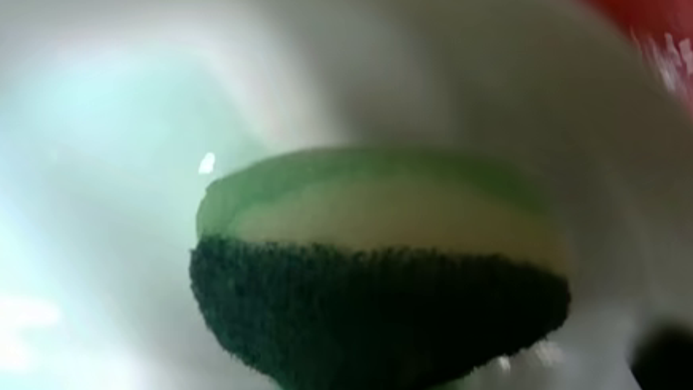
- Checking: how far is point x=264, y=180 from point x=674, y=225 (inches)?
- about 3.4 in
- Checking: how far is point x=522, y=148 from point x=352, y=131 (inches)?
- about 1.3 in
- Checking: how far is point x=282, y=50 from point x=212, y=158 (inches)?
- about 0.8 in
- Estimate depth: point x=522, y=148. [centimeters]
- about 9.5 cm
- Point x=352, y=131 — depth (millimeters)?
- about 85 mm
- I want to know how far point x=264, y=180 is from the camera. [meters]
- about 0.082 m
